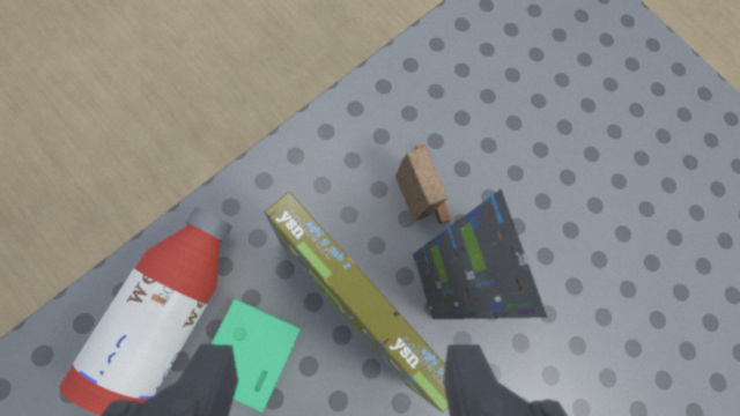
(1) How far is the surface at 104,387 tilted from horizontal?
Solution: 12 deg.
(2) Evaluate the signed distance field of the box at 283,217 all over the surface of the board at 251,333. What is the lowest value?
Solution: 3 cm.
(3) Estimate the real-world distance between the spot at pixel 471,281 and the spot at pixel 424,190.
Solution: 9 cm.
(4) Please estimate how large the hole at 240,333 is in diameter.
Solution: 1 cm.
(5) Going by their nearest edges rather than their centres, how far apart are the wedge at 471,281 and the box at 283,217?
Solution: 3 cm.
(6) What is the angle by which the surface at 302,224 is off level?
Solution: 0 deg.
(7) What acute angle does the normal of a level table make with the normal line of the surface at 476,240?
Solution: 90 deg.
